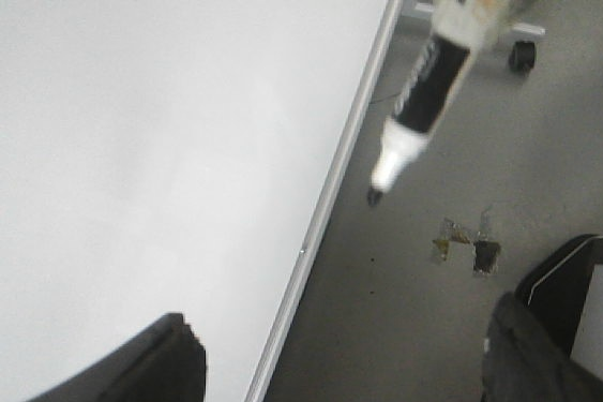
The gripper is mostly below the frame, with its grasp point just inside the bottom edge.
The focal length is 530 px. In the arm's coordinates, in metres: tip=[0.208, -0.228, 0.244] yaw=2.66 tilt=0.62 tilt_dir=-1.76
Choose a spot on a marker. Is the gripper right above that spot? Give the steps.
Marker: at (428, 85)
Going straight down, the gripper lands at: (425, 366)
Offset right in the picture ≈ 0.020 m
Offset up in the picture ≈ 0.085 m
Picture right, in the arm's axes = (cos(yaw), sin(yaw)) = (cos(2.66), sin(2.66)) = (-0.886, 0.463)
Picture up, in the arm's axes = (-sin(yaw), cos(yaw)) = (-0.463, -0.886)
Move = offset right * picture right + offset up * picture up = 0.020 * (-0.886, 0.463) + 0.085 * (-0.463, -0.886) = (-0.057, -0.066) m
Target = tip + move = (0.208, -0.228) + (-0.057, -0.066) = (0.151, -0.294) m
Distance to move = sqrt((-0.057)^2 + (-0.066)^2) = 0.087 m
Lined up (within 0.02 m)? 0.087 >= 0.02, so no
